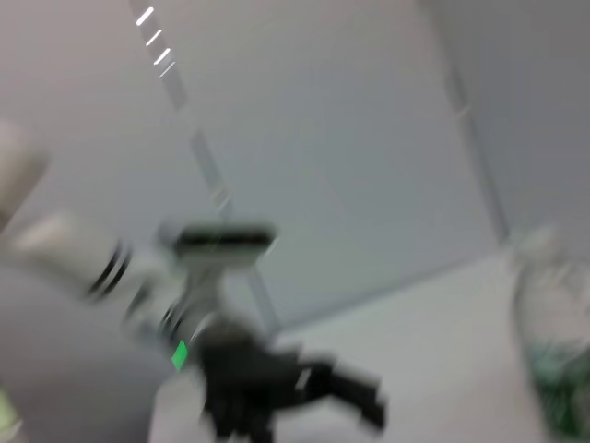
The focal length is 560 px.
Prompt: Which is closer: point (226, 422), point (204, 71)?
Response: point (226, 422)

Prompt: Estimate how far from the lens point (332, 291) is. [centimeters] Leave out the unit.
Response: 88.3

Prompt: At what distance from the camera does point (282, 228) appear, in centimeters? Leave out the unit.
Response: 85.6

